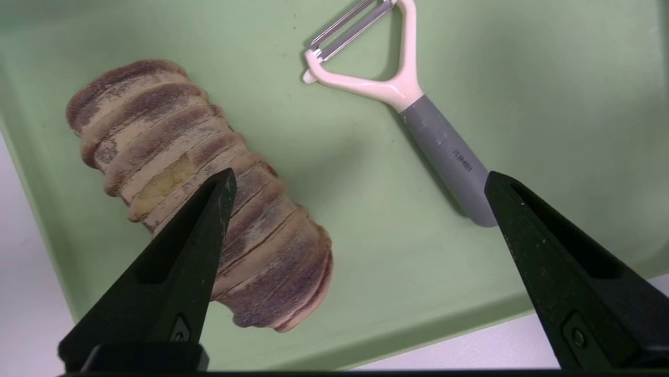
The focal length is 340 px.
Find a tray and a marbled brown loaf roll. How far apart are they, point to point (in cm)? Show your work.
Tray: pixel (542, 71), depth ≈ 20.2 cm
Marbled brown loaf roll: pixel (161, 140), depth ≈ 14.5 cm
Offset across the image ≈ 20.7 cm
Depth offset = 20.2 - 14.5 = 5.7 cm
Total distance = √(offset across the image² + depth offset²) = √(20.7² + 5.7²) = 21.5 cm
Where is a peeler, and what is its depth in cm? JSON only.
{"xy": [458, 166], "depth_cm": 18.1}
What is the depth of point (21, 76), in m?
0.17
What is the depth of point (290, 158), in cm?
19.3
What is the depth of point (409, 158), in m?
0.20
